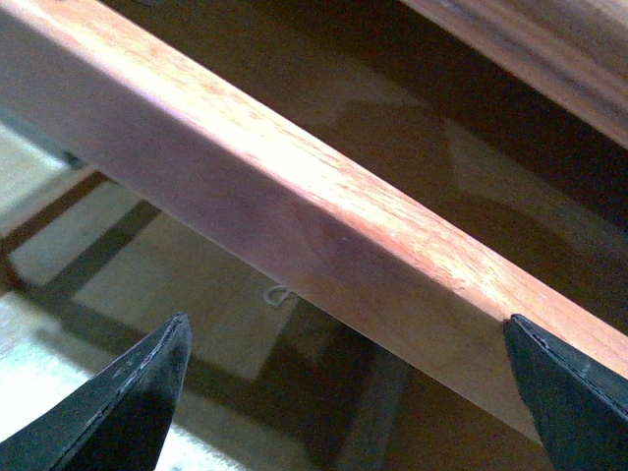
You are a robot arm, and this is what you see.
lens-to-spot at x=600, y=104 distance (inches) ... 3.8
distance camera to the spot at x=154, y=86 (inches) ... 3.8
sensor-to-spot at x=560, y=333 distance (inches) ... 4.2
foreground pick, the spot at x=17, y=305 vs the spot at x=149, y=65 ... spot at x=149, y=65
